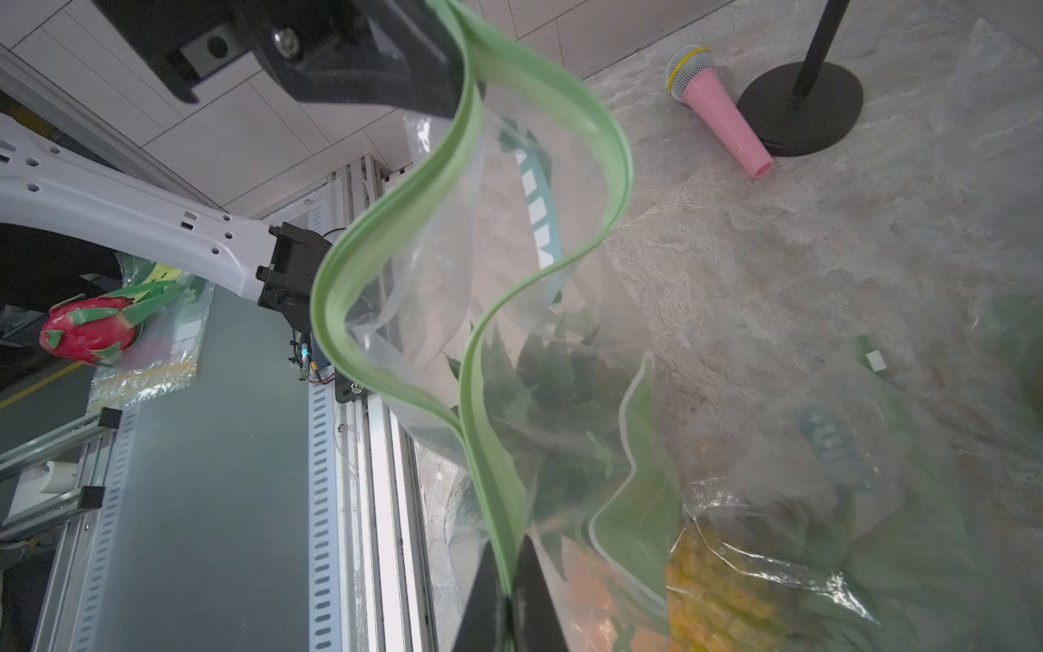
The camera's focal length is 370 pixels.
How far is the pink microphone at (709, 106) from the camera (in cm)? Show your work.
Actual span: about 16.3 cm
Edge pixels: (678, 52), (748, 173)
Span in the image = sqrt((748 - 678)^2 + (173 - 52)^2) = 140 px
Distance = focal length * actual span / span in the image = 370 * 16.3 / 140 = 43.1 cm
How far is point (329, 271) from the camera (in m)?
0.11
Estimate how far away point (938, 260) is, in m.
0.32
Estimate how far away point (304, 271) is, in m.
0.38
